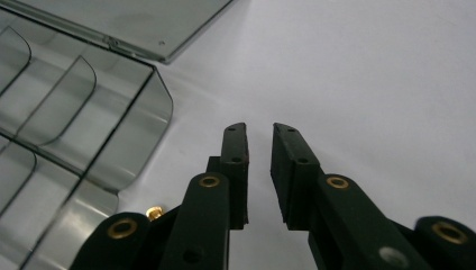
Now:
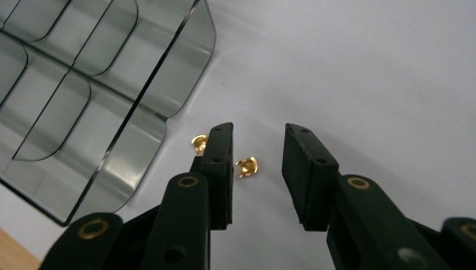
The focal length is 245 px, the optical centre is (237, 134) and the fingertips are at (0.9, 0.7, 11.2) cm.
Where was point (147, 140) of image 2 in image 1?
[95, 215]
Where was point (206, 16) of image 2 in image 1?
[160, 85]
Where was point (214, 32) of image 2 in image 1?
[171, 99]
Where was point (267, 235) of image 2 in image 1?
out of view
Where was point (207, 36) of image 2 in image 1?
[164, 103]
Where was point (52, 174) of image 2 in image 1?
out of view
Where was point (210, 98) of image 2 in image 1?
[167, 166]
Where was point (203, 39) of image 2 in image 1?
[161, 106]
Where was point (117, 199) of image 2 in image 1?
out of view
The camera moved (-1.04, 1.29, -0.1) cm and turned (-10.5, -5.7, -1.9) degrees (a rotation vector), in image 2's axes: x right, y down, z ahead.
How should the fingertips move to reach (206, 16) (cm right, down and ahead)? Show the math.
Same point in image 1: (160, 85)
Lens distortion: small
Corrected for the turn = (160, 85) rotated by (10.5, 5.7, 1.9) degrees = (185, 36)
Parallax in x = 185 - 206 = -21 px
Pixels from centre = 185 - 237 = -52 px
Depth = (focal length × move right - pixels from centre × move ahead) / parallax = (245 × (-1.04) - (-52) × (-0.1)) / (-21) = (-254.8 - 5.2) / (-21) = -260 / (-21) = 12.4 cm
Right of the camera = (x - centre x) × depth / focal length = (206 - 237) × 12.4 / 245 = -1.6 cm
Down from the camera = (y - centre y) × depth / focal length = (16 - 134) × 12.4 / 245 = -6.0 cm
From the fingertips = (right, down, depth) - fingertips = (-1.6, -6.0, 12.4) - (0.9, 0.7, 11.2) = (-2.5, -6.7, 1.2) cm
Would closing now pinch that exact spot? no
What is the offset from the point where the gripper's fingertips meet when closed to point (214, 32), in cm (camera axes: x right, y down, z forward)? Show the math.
Same point in image 1: (171, 99)
Lens distortion: small
Corrected for the turn = (171, 99) rotated by (10.5, 5.7, 1.9) degrees = (196, 51)
Parallax in y = 51 - 32 = 19 px
Pixels from centre = 51 - 134 = -83 px
Depth = (focal length × move down - pixels from centre × move ahead) / parallax = (245 × 1.29 - (-83) × (-0.1)) / 19 = (316.05 - 8.3) / 19 = 307.75 / 19 = 16.2 cm
Right of the camera = (x - centre x) × depth / focal length = (214 - 237) × 16.2 / 245 = -1.5 cm
Down from the camera = (y - centre y) × depth / focal length = (32 - 134) × 16.2 / 245 = -6.7 cm
From the fingertips = (right, down, depth) - fingertips = (-1.5, -6.7, 16.2) - (0.9, 0.7, 11.2) = (-2.4, -7.4, 5.0) cm
Would closing now pinch that exact spot? no
